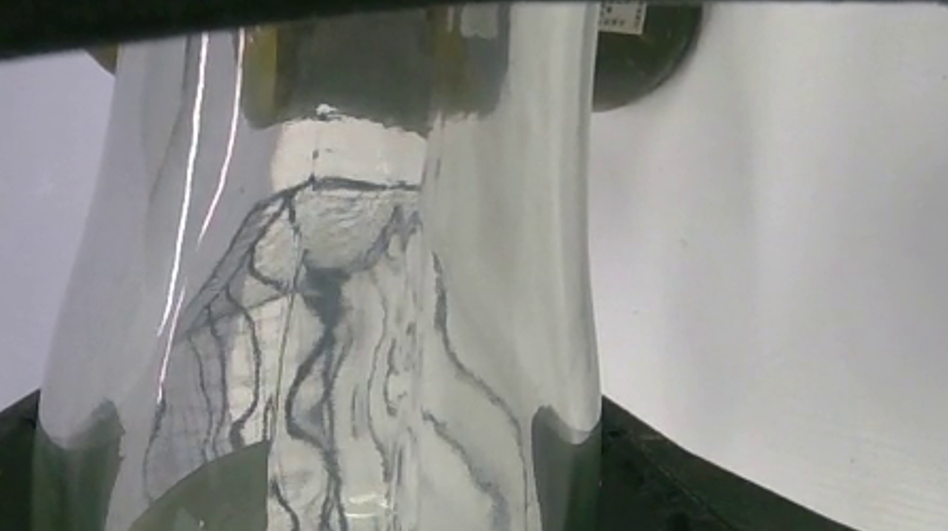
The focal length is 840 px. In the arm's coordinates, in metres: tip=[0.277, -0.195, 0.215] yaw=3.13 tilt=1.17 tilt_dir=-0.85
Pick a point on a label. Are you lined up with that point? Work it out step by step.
Label: pixel (621, 18)
Where the gripper would land, going straight down: (881, 322)
Offset right in the image: about -0.060 m
Offset up in the image: about 0.095 m
Image right, in the arm's axes = (cos(yaw), sin(yaw)) = (cos(3.13), sin(3.13)) = (-1.000, 0.012)
Image up, in the arm's axes = (-sin(yaw), cos(yaw)) = (-0.012, -1.000)
Move = offset right * image right + offset up * image up = -0.060 * (-1.000, 0.012) + 0.095 * (-0.012, -1.000) = (0.059, -0.096) m
New position = tip + move = (0.277, -0.195) + (0.059, -0.096) = (0.336, -0.291) m
Length of the move = sqrt(0.059^2 + (-0.096)^2) = 0.113 m
Lined up (within 0.02 m)? 0.113 >= 0.02, so no
